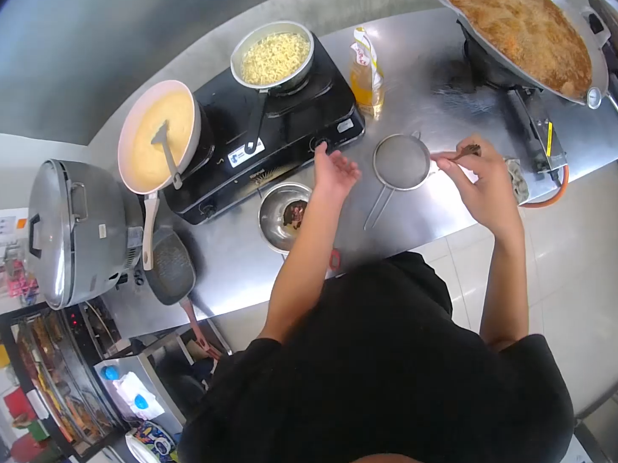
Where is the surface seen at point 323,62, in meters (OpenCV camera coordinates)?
(0.028, -0.433, 0.566)

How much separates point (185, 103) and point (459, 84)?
77.1 cm

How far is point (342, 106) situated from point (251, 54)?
26.9cm

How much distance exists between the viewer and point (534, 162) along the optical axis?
0.542 m

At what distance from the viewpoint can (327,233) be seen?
46.5 centimetres

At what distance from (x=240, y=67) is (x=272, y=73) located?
0.326 feet

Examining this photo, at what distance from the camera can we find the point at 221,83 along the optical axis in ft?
2.057

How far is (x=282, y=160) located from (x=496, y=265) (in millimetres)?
649

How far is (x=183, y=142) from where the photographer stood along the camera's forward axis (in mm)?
587

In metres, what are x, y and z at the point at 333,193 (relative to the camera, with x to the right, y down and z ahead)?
(0.045, -0.069, 0.474)

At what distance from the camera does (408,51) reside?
2.500 feet

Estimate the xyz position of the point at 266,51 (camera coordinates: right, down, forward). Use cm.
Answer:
(-11.2, -43.9, 51.8)

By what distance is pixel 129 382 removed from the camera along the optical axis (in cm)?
101.1

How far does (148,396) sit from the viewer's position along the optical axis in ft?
3.167

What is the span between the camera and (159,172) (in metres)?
0.616

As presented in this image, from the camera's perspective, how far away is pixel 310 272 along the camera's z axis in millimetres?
450
